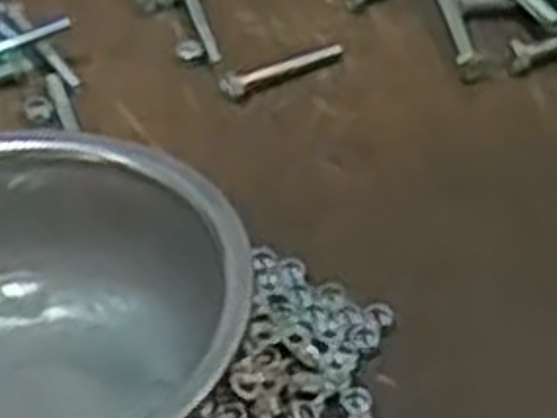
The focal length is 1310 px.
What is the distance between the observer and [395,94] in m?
0.687

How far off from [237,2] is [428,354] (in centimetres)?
28.3

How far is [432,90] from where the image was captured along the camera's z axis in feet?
2.254

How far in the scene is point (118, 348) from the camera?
0.526 m

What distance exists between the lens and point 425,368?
1.748 feet

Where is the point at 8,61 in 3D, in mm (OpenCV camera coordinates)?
(-130, -71, 678)

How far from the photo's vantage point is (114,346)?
526 mm

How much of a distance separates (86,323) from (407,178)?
0.178 meters

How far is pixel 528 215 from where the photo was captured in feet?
1.995

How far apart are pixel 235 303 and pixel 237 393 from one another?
0.218 feet

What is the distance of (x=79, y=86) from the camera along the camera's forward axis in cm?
68.2

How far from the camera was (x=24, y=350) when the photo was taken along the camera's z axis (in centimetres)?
52.5

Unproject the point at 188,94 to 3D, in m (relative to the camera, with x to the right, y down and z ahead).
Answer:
(-0.044, -0.056, 0.676)

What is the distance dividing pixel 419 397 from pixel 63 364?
5.47 inches

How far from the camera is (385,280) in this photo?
57.1 centimetres

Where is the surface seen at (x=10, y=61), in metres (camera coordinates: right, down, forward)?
(-0.129, -0.071, 0.678)
